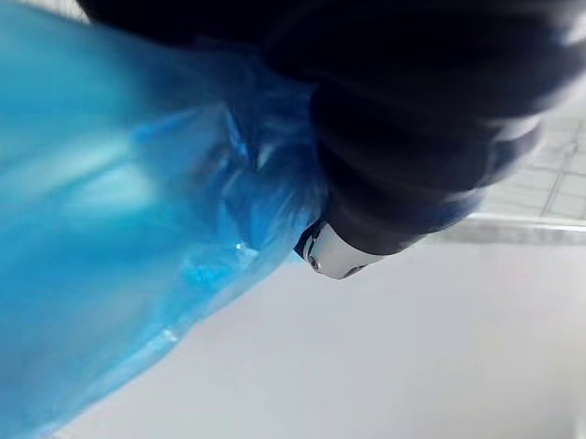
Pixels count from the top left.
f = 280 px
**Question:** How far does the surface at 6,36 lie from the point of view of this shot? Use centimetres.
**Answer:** 8.1 cm

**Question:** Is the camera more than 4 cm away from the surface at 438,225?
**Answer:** yes

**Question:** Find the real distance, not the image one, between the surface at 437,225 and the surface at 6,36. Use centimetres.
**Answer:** 13.5 cm

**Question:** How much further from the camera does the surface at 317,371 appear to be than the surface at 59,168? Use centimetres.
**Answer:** 28.2 cm

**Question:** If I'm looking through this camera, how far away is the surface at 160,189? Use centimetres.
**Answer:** 9.8 cm

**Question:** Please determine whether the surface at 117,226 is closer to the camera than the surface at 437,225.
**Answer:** no

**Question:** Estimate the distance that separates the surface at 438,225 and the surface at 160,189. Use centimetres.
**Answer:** 9.1 cm

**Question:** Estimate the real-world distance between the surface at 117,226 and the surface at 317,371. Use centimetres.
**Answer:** 35.3 cm

